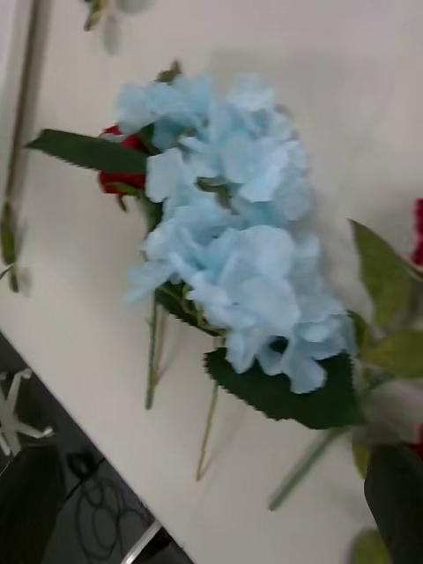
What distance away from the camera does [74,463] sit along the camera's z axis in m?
1.924

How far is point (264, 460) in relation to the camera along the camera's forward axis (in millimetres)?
320

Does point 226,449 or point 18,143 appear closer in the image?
point 226,449

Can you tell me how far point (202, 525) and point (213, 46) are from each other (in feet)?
1.597

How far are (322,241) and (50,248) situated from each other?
1.330 feet

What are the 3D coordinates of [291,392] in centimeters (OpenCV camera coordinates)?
(4.6, 6.0, 18.9)

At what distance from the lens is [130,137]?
286mm

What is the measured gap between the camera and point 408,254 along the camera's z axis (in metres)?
0.233

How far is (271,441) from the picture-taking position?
0.313 metres

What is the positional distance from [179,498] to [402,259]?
35.7 cm

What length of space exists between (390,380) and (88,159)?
26.1 centimetres

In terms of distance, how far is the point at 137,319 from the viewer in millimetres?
410

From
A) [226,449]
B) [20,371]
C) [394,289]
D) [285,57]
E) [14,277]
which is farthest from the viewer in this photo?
[20,371]

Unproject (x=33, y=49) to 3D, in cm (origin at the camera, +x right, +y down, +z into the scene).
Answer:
(-24.8, -33.4, 49.0)

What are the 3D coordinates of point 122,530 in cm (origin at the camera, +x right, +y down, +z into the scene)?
(-43.9, 127.8, 177.2)

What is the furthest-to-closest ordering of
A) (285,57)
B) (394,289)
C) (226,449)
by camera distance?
(226,449), (285,57), (394,289)

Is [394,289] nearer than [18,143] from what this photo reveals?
Yes

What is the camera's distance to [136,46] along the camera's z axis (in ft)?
1.205

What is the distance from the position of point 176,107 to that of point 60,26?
31.9 cm

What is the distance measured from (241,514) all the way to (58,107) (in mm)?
540

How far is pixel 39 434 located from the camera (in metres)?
2.073

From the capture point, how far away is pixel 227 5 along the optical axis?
0.975 feet

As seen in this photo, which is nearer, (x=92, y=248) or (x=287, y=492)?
(x=287, y=492)
